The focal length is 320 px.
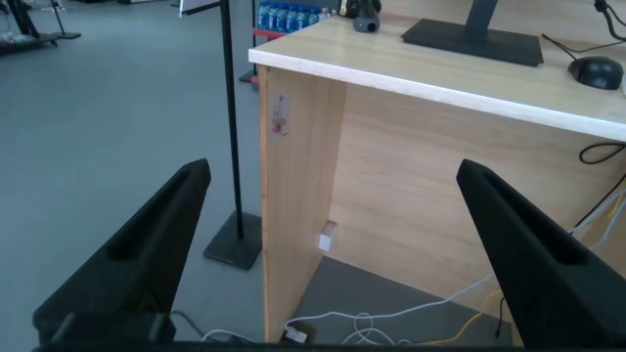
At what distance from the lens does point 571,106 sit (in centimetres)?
35.8

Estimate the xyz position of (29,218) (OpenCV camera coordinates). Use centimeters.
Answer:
(-131.1, 16.0, 147.1)

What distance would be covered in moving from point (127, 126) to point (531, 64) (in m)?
2.219

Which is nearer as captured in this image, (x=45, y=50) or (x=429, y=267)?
(x=429, y=267)

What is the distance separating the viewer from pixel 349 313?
1.107m

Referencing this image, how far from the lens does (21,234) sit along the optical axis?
4.602 ft

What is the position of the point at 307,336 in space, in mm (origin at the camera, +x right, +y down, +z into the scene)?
(-8, 510, 1051)

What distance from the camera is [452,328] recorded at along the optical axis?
106.9cm

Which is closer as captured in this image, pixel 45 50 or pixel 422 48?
pixel 422 48

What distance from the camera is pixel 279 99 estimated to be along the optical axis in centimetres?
54.7

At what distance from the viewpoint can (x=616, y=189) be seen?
741 millimetres

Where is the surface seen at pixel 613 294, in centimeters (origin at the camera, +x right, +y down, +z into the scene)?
(6.9, 2.5, 7.1)

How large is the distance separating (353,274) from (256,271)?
378mm

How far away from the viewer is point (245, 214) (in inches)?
57.73

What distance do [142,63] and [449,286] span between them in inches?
119.04

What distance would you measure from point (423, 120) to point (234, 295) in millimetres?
890

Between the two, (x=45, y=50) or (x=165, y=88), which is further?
(x=45, y=50)

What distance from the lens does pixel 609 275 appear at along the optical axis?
0.076 meters

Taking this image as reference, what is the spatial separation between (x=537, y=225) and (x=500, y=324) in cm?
123.1

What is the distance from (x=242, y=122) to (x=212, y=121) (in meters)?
0.194

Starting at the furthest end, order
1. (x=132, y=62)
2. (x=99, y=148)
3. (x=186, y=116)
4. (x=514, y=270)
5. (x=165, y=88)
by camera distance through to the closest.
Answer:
(x=132, y=62) → (x=165, y=88) → (x=186, y=116) → (x=99, y=148) → (x=514, y=270)

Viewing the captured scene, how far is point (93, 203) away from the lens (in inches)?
60.93

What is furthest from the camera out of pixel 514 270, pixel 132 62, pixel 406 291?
pixel 132 62
